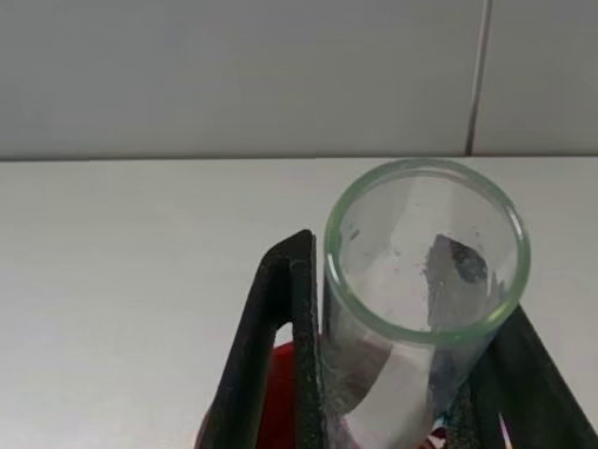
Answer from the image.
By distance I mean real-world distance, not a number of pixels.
what is distance between pixel (x=163, y=374) and pixel (x=216, y=275)
=> approximately 2.2 in
the depth at pixel (x=111, y=411)?
=> approximately 13.2 in
What distance separates pixel (x=53, y=183) from pixel (x=244, y=210)?
=> approximately 4.4 in
How much larger is the depth of pixel (x=53, y=183) than that of pixel (x=163, y=374)?
=> approximately 3.0 in
